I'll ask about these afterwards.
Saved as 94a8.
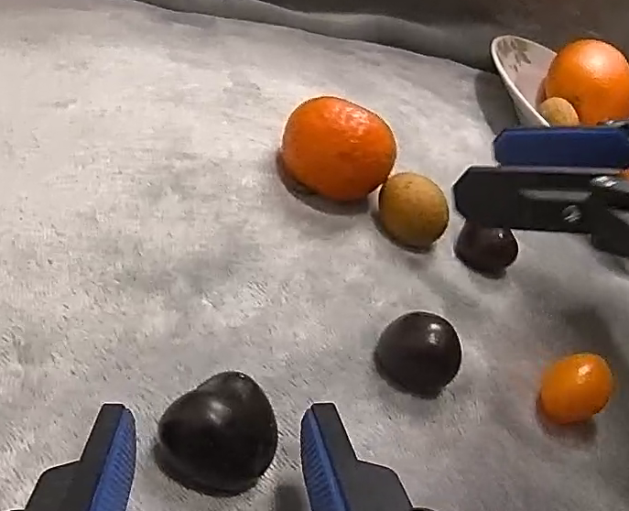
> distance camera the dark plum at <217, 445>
11.2 cm
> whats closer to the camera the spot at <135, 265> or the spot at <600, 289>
the spot at <135, 265>
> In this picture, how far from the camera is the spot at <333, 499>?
8.8 cm
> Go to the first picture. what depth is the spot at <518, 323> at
20.0 cm
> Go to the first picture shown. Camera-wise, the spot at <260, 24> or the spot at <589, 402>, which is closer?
the spot at <589, 402>
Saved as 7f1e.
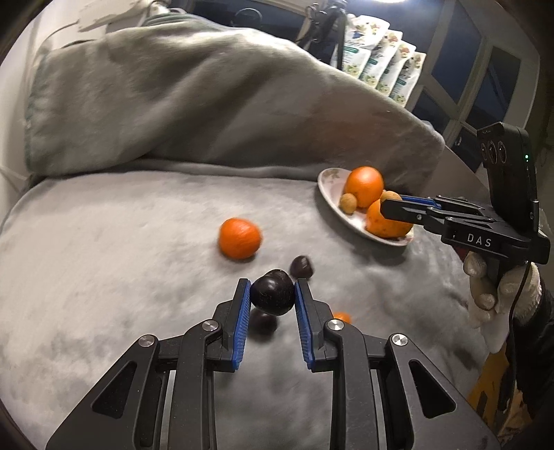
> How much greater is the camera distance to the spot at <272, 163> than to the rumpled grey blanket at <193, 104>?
11.8 cm
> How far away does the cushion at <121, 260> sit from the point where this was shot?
15.5 cm
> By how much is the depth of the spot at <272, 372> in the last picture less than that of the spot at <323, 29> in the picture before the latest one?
17.9 cm
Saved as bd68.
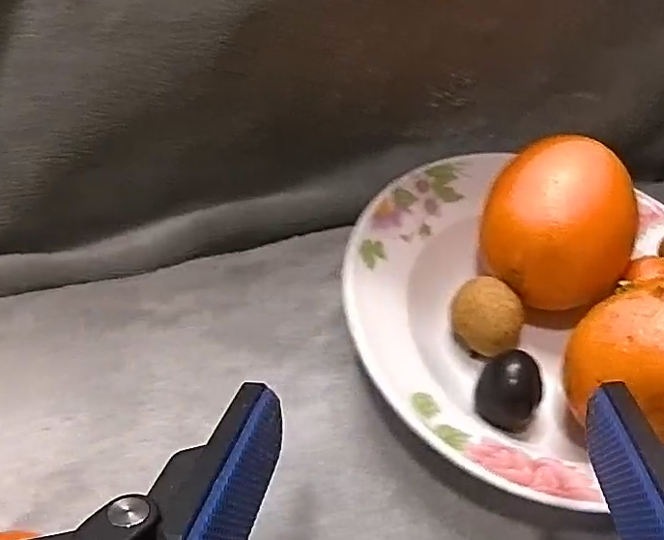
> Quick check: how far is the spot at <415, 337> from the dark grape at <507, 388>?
4.0 cm
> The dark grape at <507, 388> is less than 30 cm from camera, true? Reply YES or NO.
YES
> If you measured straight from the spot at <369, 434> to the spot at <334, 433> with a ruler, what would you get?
1.2 cm
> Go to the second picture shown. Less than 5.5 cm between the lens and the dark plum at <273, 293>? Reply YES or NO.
NO
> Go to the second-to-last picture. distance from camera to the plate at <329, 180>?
32.7 cm
